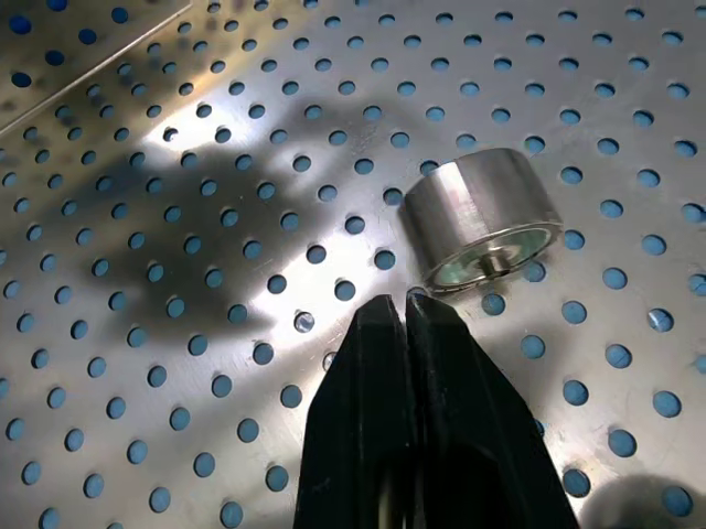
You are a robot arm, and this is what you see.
How far does the camera sit from pixel (628, 236)? Answer: about 12.3 centimeters
In terms of distance from the camera, by what margin does pixel (106, 35) exceed pixel (151, 486)? Answer: about 5.6 centimeters
How far is pixel (694, 256) from me, looking through this camera? Answer: about 11.8 centimeters
